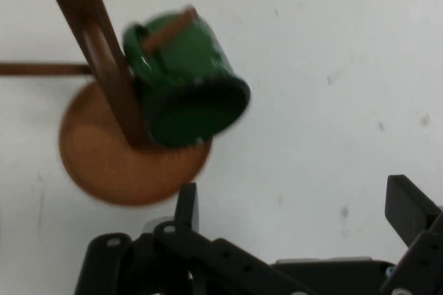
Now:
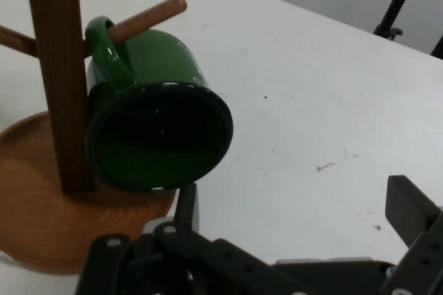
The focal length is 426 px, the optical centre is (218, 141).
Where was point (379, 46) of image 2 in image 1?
out of view
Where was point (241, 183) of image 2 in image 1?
[267, 111]
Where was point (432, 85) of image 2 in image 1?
out of view
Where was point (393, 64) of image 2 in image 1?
out of view
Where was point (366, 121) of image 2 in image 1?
[377, 25]
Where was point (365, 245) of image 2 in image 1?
[373, 148]
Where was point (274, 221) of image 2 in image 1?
[297, 141]
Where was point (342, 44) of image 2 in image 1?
out of view
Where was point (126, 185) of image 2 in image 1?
[177, 145]
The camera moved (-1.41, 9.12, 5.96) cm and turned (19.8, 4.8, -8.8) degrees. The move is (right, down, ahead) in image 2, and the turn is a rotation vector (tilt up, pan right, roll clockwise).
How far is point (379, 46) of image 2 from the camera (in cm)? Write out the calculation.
Same point in image 1: out of view, so can't triangulate
Estimated depth ≈ 56.6 cm
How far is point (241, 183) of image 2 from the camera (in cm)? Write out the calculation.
Same point in image 1: (267, 111)
Lens distortion: small
Without the rotation = (267, 111) rotated by (-19.8, -4.8, 8.8) degrees = (225, 266)
Shift in y = 266 - 183 = 83 px
Pixels from centre = 266 - 141 = 125 px
Depth = (focal length · move down - pixels from centre · move ahead) / shift = (426 · 9.12 - 125 · 5.96) / 83 = (3885.12 - 745) / 83 = 3140.12 / 83 = 37.8 cm
